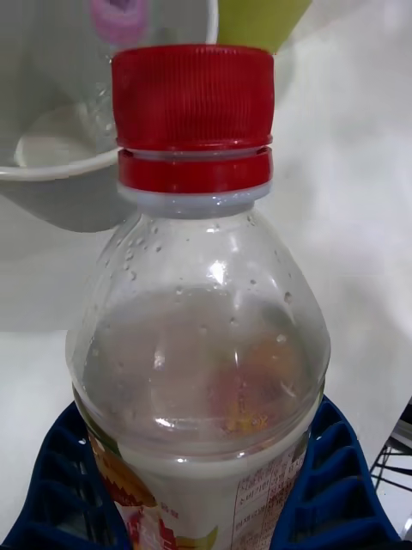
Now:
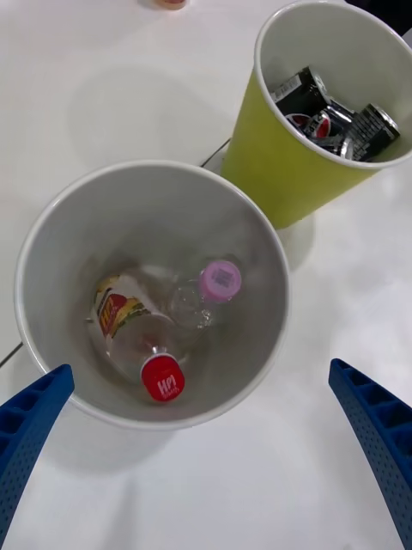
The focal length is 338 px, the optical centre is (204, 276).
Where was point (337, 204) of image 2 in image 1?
[323, 36]
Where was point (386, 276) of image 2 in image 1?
[379, 125]
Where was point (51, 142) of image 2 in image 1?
out of view
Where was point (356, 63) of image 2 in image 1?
out of view
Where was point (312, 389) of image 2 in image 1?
[284, 248]
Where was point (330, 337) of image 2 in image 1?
[308, 191]
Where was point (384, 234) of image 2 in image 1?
[380, 75]
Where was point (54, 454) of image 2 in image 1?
out of view
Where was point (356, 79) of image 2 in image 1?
out of view
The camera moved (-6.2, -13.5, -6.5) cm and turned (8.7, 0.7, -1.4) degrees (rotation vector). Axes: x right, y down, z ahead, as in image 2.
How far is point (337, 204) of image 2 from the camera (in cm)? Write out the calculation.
In image 1: (323, 36)
Lens distortion: small
Without the rotation = (323, 36) rotated by (-8.7, -0.7, 1.4) degrees = (313, 109)
Shift in y = 109 - 204 = -95 px
Pixels from centre = 109 - 276 = -167 px
Depth = (focal length · move down - pixels from centre · move ahead) / shift = (338 · (-13.5) - (-167) · (-6.5)) / (-95) = (-4563 - 1085.5) / (-95) = -5648.5 / (-95) = 59.5 cm
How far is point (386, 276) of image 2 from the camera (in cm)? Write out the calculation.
In image 1: (379, 125)
Lens distortion: small
Without the rotation = (379, 125) rotated by (-8.7, -0.7, 1.4) degrees = (368, 188)
Shift in y = 188 - 276 = -88 px
Pixels from centre = 188 - 276 = -88 px
Depth = (focal length · move down - pixels from centre · move ahead) / shift = (338 · (-13.5) - (-88) · (-6.5)) / (-88) = (-4563 - 572) / (-88) = -5135 / (-88) = 58.4 cm
